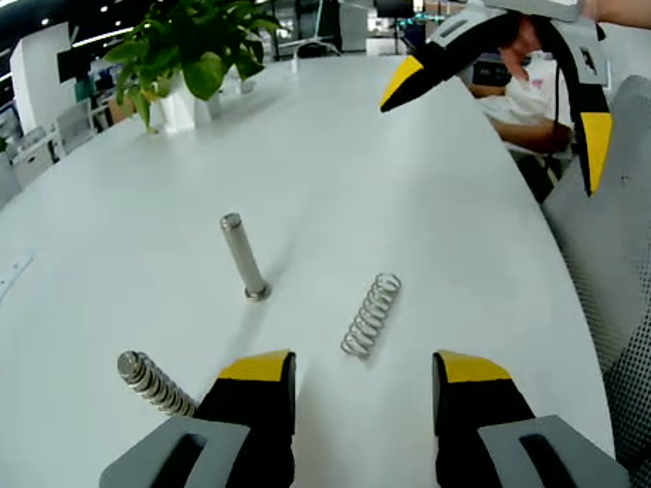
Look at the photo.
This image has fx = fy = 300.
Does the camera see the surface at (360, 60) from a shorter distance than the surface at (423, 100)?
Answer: No.
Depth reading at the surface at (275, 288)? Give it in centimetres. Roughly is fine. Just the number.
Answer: 19
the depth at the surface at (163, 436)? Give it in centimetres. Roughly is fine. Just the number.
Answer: 6
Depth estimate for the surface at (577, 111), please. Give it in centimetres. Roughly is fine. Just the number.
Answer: 11
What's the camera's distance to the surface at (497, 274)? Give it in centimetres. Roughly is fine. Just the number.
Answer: 17
